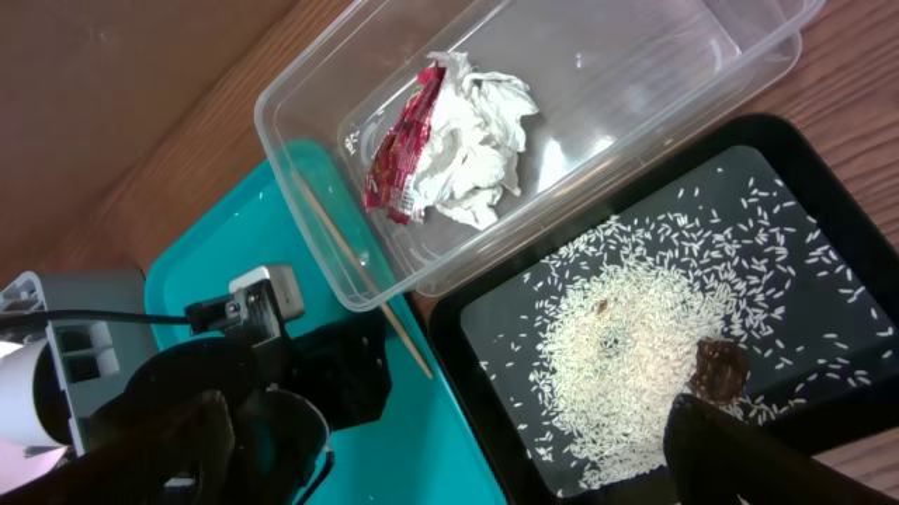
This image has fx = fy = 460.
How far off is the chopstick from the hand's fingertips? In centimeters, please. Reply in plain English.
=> approx 27.8 centimeters
